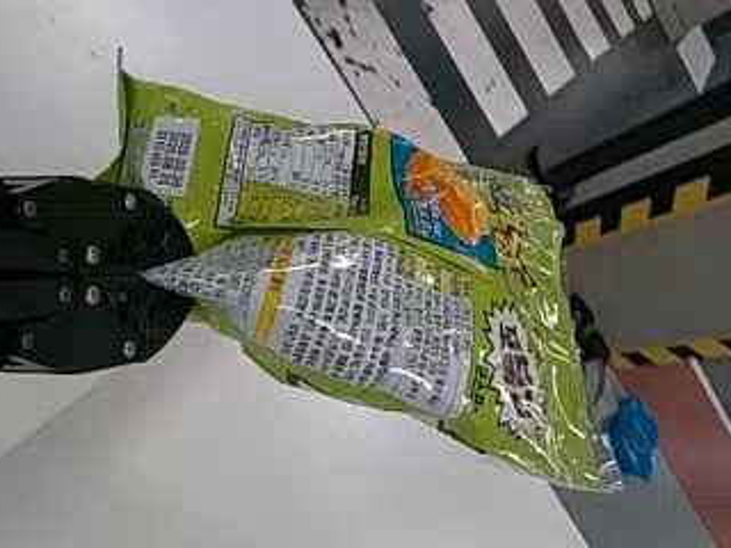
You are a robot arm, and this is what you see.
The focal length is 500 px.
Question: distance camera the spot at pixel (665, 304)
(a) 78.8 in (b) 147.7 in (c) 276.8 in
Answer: (a)

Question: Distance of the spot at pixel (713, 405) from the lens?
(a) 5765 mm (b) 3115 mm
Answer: (b)

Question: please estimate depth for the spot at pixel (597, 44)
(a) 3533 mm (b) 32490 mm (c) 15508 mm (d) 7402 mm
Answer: (a)

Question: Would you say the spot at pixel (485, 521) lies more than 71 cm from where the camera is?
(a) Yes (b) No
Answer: (b)

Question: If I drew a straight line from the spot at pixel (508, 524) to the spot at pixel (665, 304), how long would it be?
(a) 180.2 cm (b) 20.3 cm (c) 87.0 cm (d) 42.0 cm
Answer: (a)

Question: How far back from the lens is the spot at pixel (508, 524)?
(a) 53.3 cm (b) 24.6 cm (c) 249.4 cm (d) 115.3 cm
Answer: (a)

